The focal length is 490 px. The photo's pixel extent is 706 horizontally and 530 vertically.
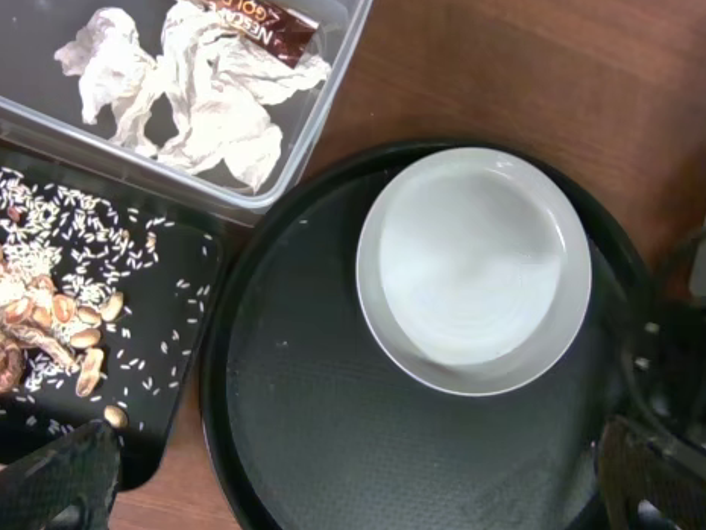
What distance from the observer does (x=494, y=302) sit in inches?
15.33

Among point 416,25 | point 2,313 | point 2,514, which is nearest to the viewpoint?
point 2,514

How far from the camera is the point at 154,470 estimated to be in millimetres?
336

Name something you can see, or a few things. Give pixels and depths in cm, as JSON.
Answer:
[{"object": "gold-brown wrapper", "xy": [257, 18], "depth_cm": 34.7}, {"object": "crumpled napkin", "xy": [202, 93], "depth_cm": 34.3}, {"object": "shallow black tray", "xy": [166, 301], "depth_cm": 35.5}]

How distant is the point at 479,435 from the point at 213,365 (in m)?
0.209

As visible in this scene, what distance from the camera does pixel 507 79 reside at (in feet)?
1.351

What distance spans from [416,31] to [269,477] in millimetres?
367

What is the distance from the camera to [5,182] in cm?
34.4

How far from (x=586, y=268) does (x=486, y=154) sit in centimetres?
12.1

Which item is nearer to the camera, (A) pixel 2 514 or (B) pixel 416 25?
(A) pixel 2 514

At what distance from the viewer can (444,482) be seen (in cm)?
37.5

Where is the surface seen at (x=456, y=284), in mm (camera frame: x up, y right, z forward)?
(-15, 81, 386)

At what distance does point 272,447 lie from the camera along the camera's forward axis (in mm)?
359

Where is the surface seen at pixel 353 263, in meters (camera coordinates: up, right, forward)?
(0.001, 0.000, 0.378)

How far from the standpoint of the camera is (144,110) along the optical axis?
348mm

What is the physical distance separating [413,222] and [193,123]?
17.6cm

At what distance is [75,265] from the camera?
347 mm

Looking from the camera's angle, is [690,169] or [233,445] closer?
[233,445]
